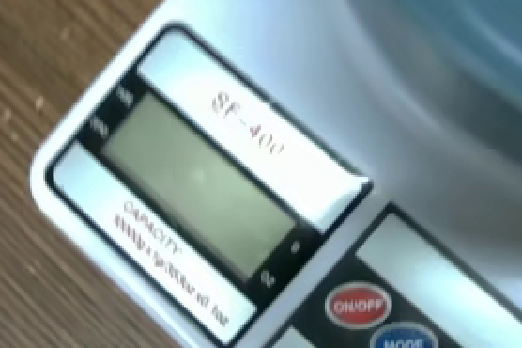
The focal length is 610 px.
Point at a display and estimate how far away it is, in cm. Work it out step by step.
Position in the image: (222, 211)
Opposite edges: (122, 122), (269, 251)
Apparent size = sqrt((269 - 122)^2 + (251 - 122)^2) = 196 px
True size ≈ 5.1 cm
Distance = focal length * true size / apparent size = 610 * 5.1 / 196 = 15.9 cm
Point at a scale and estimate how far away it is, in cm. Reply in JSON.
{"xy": [303, 232], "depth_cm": 15.1}
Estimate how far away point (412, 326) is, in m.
0.146
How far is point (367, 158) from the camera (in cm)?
15.0
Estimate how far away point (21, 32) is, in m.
0.184
